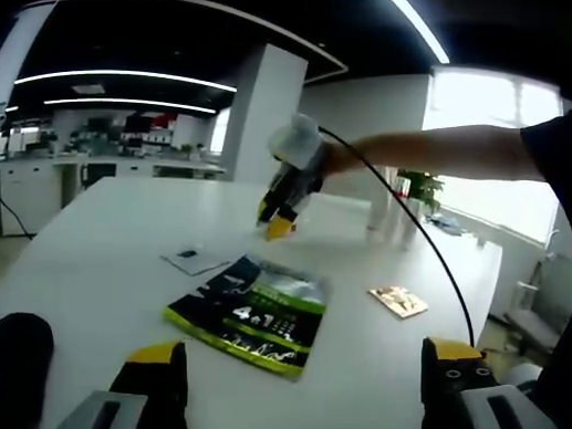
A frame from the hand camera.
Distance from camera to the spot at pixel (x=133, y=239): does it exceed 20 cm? Yes
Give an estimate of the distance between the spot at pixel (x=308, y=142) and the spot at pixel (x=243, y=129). Straight line: 265.5 cm.
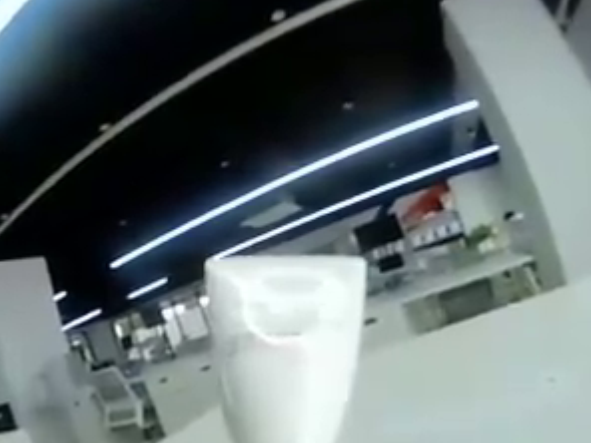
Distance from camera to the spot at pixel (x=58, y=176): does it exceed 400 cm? No
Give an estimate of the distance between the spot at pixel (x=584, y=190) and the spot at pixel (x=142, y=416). Straight line: 354.0 cm.
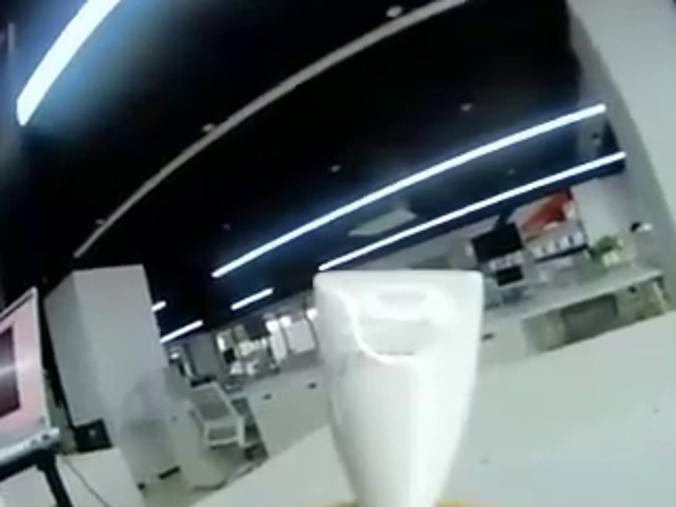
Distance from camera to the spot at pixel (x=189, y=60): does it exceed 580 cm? No
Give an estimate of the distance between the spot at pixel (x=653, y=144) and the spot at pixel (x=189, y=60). Straight line: 276.8 cm.
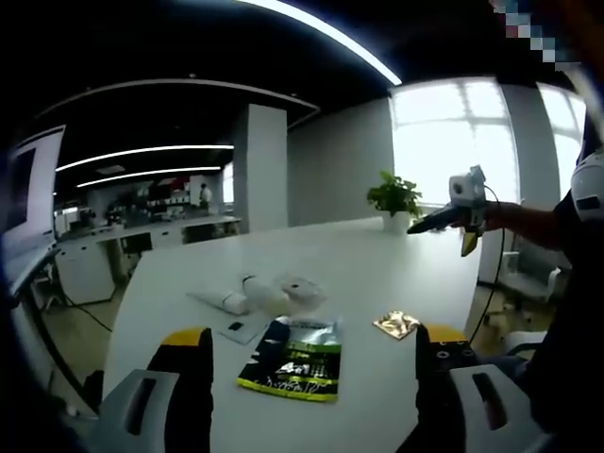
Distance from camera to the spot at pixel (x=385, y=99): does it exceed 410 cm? No
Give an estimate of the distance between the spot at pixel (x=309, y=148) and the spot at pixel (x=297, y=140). Straight line: 44.1 cm.
